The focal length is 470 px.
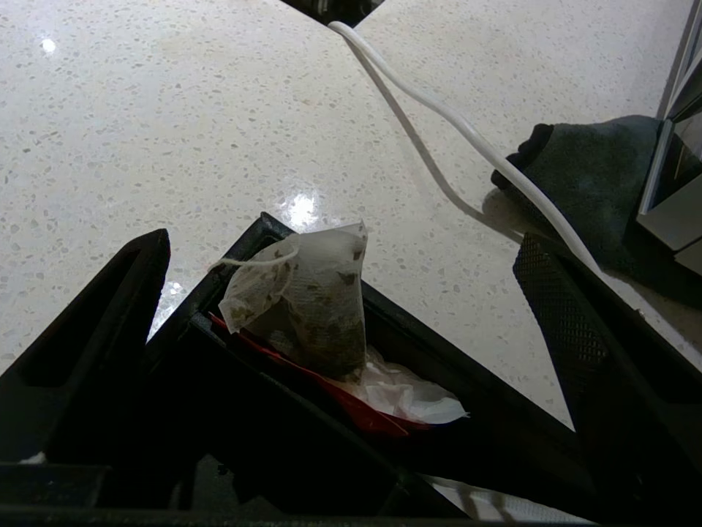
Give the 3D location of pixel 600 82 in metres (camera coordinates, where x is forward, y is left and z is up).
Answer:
(0.404, -0.202, 0.148)

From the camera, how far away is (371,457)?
131 millimetres

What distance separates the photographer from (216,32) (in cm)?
32.7

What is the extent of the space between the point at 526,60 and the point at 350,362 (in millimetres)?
353

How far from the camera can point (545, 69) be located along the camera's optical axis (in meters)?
0.396

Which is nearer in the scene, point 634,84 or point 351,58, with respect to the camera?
point 351,58

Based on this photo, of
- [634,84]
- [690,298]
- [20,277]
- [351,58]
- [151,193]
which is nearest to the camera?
[20,277]

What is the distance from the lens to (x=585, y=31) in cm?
43.7

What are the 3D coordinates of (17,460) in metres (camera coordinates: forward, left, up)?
(0.057, 0.043, -0.026)

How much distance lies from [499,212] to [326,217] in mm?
113

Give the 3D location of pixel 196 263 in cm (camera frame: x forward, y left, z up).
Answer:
(23.7, 8.0, 0.0)

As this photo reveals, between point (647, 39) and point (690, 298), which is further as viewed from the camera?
point (647, 39)

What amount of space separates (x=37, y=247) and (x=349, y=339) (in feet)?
0.586

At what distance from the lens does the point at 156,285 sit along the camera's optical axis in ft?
0.336

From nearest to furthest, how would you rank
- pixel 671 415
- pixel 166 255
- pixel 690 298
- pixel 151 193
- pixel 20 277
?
pixel 671 415 < pixel 166 255 < pixel 20 277 < pixel 151 193 < pixel 690 298

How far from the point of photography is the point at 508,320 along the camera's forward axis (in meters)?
0.269

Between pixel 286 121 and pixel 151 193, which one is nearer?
pixel 151 193

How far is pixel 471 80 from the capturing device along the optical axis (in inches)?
14.46

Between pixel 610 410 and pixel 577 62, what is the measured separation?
15.86 inches

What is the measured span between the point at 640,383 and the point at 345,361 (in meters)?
0.073

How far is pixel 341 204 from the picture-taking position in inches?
10.99

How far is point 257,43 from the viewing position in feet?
1.090

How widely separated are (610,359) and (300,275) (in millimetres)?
71
